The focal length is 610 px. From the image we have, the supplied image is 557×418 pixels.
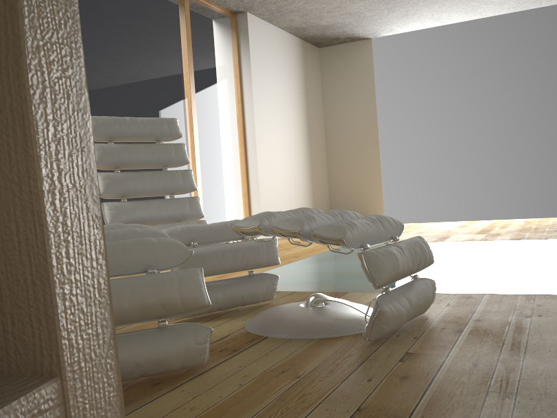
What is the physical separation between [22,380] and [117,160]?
9.54ft

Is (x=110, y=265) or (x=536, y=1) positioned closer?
(x=110, y=265)

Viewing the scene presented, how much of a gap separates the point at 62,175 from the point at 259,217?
194cm

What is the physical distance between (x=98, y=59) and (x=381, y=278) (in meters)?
3.32

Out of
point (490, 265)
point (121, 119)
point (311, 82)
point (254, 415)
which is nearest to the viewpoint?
point (254, 415)

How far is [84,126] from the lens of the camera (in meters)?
0.26

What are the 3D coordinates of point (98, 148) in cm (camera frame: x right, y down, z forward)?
(-90, -30, 300)

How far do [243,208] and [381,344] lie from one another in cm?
453

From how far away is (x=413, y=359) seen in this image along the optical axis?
1.78m

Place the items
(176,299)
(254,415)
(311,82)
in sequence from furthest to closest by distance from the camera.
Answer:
1. (311,82)
2. (176,299)
3. (254,415)

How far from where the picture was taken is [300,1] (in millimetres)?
6180

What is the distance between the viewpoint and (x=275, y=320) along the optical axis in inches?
88.0

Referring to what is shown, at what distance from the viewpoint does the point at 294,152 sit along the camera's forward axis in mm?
7353

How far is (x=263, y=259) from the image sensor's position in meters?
2.69

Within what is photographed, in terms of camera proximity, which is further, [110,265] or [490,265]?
[490,265]

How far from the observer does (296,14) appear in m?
6.63

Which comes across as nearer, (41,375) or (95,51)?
(41,375)

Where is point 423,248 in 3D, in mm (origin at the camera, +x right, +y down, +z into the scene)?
(534, 144, 2270)

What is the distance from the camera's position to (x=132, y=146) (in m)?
3.11

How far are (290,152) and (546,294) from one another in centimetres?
483

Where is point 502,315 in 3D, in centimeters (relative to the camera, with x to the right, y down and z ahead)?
(82, 39, 228)

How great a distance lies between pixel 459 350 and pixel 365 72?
6616mm

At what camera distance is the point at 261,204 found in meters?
6.48
